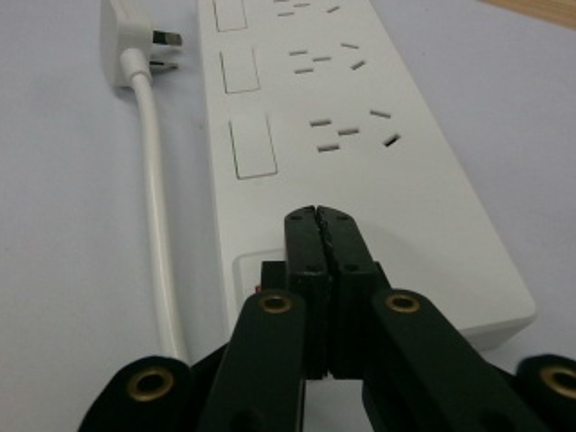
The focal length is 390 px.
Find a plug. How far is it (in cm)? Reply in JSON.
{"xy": [126, 35], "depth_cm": 17.2}
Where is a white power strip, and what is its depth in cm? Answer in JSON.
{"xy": [326, 137], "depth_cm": 14.1}
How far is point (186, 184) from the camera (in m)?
0.164
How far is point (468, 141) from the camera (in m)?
0.173
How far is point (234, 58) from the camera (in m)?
0.168
